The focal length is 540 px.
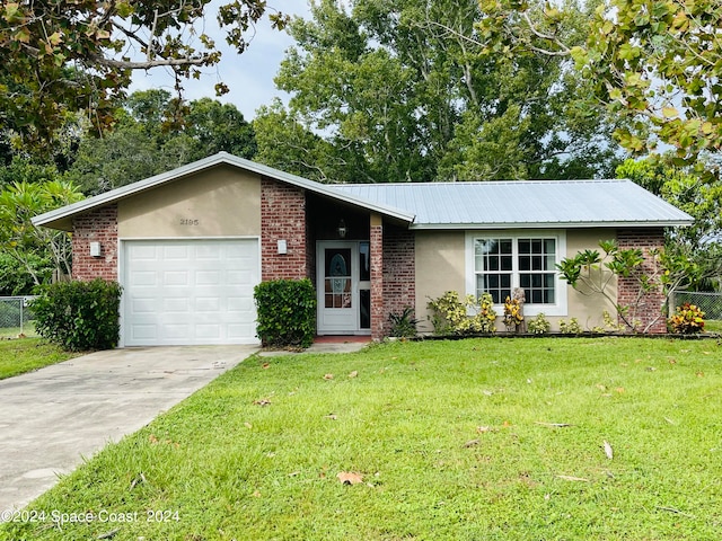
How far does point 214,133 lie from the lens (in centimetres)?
3359

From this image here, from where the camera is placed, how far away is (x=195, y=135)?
33656 mm

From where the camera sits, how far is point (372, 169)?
87.0 feet

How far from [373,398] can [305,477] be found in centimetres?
212

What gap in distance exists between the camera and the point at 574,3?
26.7 metres

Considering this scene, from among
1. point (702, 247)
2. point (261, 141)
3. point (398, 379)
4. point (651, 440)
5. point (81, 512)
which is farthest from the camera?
point (261, 141)

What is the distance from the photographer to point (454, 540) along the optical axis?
2705 mm

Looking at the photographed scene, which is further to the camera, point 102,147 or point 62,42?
point 102,147

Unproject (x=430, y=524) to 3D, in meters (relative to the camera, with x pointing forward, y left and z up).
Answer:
(2.86, -0.37, -1.35)

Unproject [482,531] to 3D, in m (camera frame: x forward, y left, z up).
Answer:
(2.79, -0.63, -1.36)

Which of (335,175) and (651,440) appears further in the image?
(335,175)

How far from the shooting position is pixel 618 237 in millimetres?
11984

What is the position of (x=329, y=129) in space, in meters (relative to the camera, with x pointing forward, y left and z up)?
(27.19, 1.57, 7.16)

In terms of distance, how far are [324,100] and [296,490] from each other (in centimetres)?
2555

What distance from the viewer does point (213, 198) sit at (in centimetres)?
1098

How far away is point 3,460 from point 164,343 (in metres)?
7.24

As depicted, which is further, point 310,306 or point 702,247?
point 702,247

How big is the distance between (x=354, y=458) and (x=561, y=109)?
25.7 meters

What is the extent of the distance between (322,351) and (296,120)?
64.0 ft

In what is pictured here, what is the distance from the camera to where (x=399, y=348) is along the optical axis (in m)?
9.86

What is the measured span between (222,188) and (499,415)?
7.89 metres

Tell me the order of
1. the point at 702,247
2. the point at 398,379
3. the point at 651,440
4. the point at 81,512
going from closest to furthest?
the point at 81,512
the point at 651,440
the point at 398,379
the point at 702,247

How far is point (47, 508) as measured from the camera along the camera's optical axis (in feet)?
10.1
